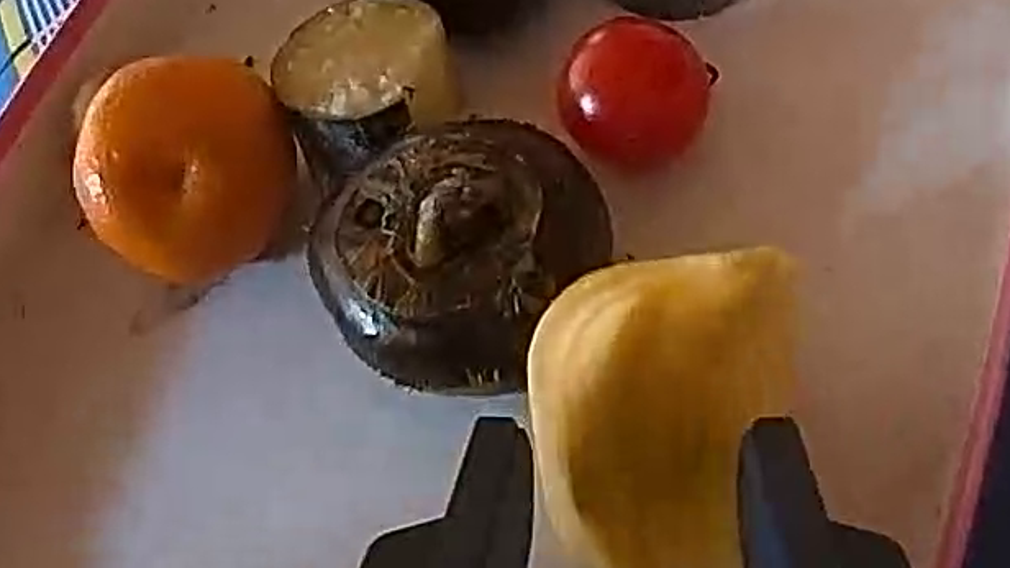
<question>After flipping this image so top swaps with bottom, is the pink-rimmed tray at 76,471 on the left or right?
A) right
B) left</question>
<answer>B</answer>
<question>Suppose a haze effect is added that grows stronger toward the bottom of the picture; which of the yellow fruit wedge or the cherry tomato at 632,94 looks hazier?
A) the yellow fruit wedge
B) the cherry tomato</question>
<answer>A</answer>
